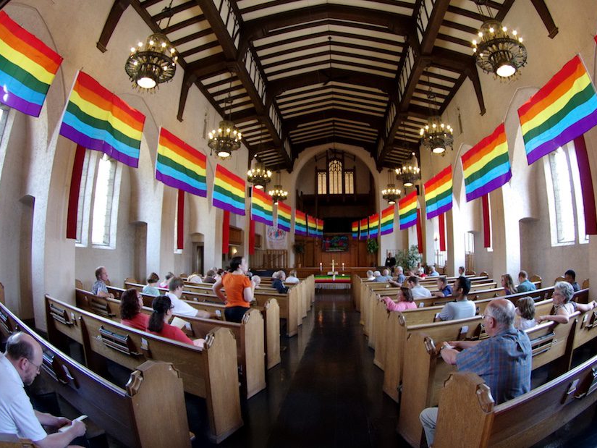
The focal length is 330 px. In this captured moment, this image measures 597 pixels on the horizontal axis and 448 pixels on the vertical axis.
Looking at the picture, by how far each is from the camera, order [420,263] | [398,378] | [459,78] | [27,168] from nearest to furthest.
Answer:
[398,378] → [27,168] → [459,78] → [420,263]

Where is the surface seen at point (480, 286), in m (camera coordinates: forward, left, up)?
(6.31, -3.64, -1.25)

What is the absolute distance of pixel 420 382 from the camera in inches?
90.1

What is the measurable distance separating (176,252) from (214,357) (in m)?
9.38

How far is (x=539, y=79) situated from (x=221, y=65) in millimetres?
7262

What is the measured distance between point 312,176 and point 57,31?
16838 millimetres

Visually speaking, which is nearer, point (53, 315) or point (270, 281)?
point (53, 315)

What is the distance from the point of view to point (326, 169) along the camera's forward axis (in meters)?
20.3

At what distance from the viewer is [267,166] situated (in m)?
17.8

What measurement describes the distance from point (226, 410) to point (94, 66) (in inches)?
253

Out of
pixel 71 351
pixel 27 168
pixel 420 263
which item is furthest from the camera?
pixel 420 263

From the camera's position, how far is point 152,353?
2.67 meters

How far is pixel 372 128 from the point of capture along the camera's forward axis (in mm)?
15219

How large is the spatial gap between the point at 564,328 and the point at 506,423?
2.23 metres

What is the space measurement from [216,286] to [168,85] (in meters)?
6.58

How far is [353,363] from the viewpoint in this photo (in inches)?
162

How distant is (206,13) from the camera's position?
662 cm

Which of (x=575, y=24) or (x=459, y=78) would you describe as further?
(x=459, y=78)

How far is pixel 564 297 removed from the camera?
3.10 m

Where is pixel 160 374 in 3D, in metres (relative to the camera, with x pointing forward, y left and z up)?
(1.83, 0.75, -0.82)

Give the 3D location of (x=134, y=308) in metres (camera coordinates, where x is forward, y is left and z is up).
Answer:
(3.03, 1.47, -0.76)

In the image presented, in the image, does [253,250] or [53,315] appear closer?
[53,315]

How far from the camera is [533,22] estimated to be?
5.98m
